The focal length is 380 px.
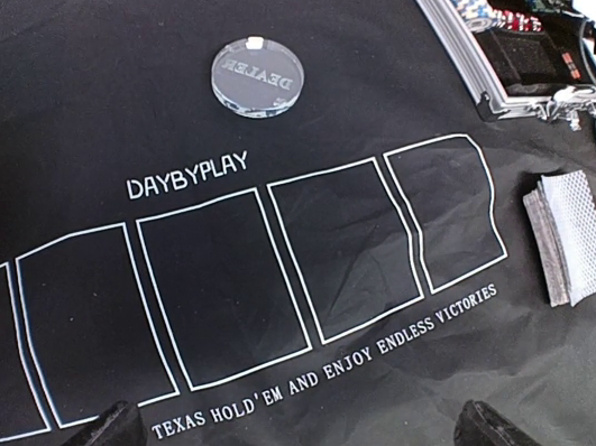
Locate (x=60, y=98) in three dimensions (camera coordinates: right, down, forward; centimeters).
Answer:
(-15.3, -8.1, 20.5)

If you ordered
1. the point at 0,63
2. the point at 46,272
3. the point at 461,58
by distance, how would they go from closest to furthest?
the point at 46,272 < the point at 0,63 < the point at 461,58

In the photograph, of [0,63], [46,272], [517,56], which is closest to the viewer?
[46,272]

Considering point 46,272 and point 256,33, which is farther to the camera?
point 256,33

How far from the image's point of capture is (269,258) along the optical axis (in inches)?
8.12

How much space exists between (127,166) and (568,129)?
37.0 cm

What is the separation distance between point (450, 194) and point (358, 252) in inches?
3.07

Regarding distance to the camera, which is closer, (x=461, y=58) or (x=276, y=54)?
(x=276, y=54)

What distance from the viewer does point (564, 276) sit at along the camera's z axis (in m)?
0.225

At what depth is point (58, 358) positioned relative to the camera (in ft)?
0.545

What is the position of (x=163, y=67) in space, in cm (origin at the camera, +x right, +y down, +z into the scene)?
(-8.7, -10.2, 22.5)

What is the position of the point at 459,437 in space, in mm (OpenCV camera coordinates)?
(45, 60, 89)

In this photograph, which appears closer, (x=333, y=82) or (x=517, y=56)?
(x=333, y=82)

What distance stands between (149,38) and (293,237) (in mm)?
168

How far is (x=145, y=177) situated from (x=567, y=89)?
31.7 centimetres

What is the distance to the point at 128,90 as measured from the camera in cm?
21.6

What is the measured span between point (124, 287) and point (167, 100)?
11.6 cm

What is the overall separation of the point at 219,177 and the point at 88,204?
77 mm

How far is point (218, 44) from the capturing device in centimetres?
23.8

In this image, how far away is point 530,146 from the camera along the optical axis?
269 millimetres

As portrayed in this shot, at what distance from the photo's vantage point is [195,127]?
0.218 meters

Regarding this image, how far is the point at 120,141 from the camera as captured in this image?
0.677 ft

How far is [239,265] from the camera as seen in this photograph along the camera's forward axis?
7.94 inches
